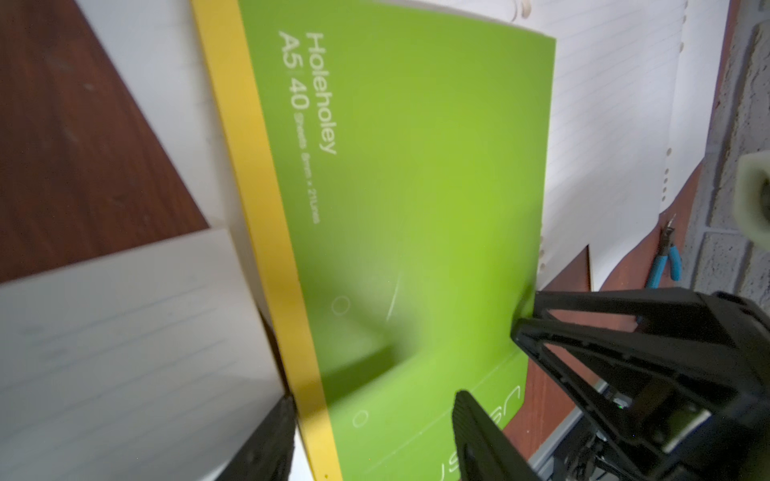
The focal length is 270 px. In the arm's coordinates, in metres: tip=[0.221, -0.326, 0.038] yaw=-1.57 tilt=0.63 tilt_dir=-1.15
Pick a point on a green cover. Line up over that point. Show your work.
Green cover: at (410, 184)
Where the gripper would land: (358, 370)
Offset right in the image ≈ 0.021 m
Offset up in the image ≈ 0.068 m
Image right, in the arm's axes = (cos(yaw), sin(yaw)) = (cos(-1.57), sin(-1.57)) = (0.001, -1.000)
Image up, in the arm's axes = (-sin(yaw), cos(yaw)) = (1.000, 0.001)
Move = offset right * image right + offset up * image up = 0.021 * (0.001, -1.000) + 0.068 * (1.000, 0.001) = (0.068, -0.021) m
New position = tip + move = (0.221, -0.326) + (0.068, -0.021) = (0.289, -0.347) m
Distance to move = sqrt(0.068^2 + (-0.021)^2) = 0.071 m
Already lined up (within 0.02 m)? 0.071 >= 0.02, so no
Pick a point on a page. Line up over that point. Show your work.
Page: at (140, 381)
Where the gripper would land: (358, 370)
Offset right in the image ≈ -0.065 m
Offset up in the image ≈ 0.019 m, ignoring height (the point only appears below the landing spot because of the viewpoint)
Image right, in the arm's axes = (cos(yaw), sin(yaw)) = (cos(-1.57), sin(-1.57)) = (0.001, -1.000)
Image up, in the arm's axes = (-sin(yaw), cos(yaw)) = (1.000, 0.001)
Move = offset right * image right + offset up * image up = -0.065 * (0.001, -1.000) + 0.019 * (1.000, 0.001) = (0.019, 0.065) m
New position = tip + move = (0.221, -0.326) + (0.019, 0.065) = (0.240, -0.261) m
Distance to move = sqrt(0.019^2 + 0.065^2) = 0.068 m
Already lined up (within 0.02 m)? 0.068 >= 0.02, so no
